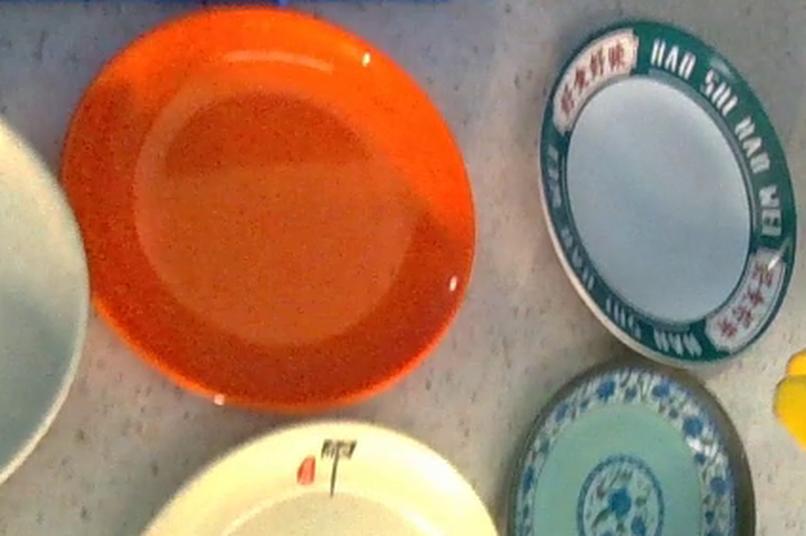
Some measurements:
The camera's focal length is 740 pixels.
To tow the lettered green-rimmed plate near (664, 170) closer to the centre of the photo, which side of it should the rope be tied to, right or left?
left

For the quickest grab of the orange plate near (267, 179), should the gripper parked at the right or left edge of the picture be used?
left

